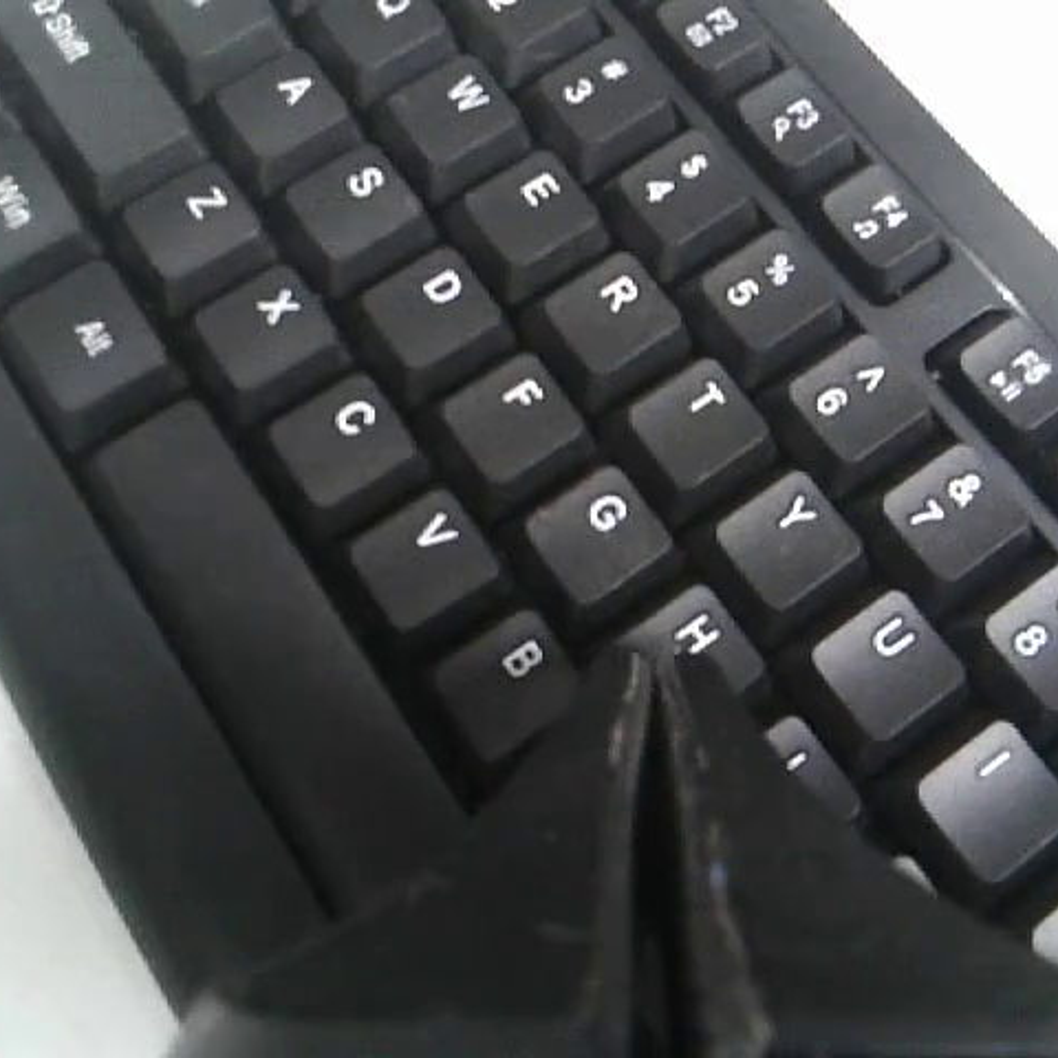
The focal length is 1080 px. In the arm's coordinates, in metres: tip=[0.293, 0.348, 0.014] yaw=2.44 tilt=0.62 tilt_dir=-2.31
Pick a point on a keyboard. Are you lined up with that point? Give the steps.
Keyboard: at (406, 353)
Spot straight below the gripper: (649, 789)
Error right in the picture: about -0.032 m
Error up in the picture: about 0.053 m
Picture right, in the arm's axes = (cos(yaw), sin(yaw)) = (cos(2.44), sin(2.44)) = (-0.764, 0.645)
Picture up, in the arm's axes = (-sin(yaw), cos(yaw)) = (-0.645, -0.764)
Move = error right * picture right + error up * picture up = -0.032 * (-0.764, 0.645) + 0.053 * (-0.645, -0.764) = (-0.010, -0.061) m
New position = tip + move = (0.293, 0.348) + (-0.010, -0.061) = (0.283, 0.287) m
Distance to move = sqrt((-0.010)^2 + (-0.061)^2) = 0.062 m
Lined up (within 0.02 m)? 0.062 >= 0.02, so no
